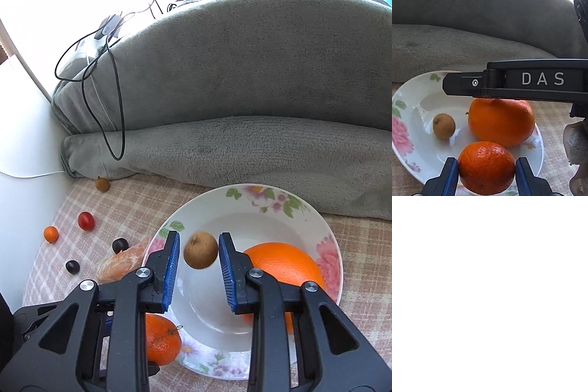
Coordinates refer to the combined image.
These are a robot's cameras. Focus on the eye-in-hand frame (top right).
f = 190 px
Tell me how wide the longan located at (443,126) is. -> ~0.025 m
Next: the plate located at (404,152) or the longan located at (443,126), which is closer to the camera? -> the plate
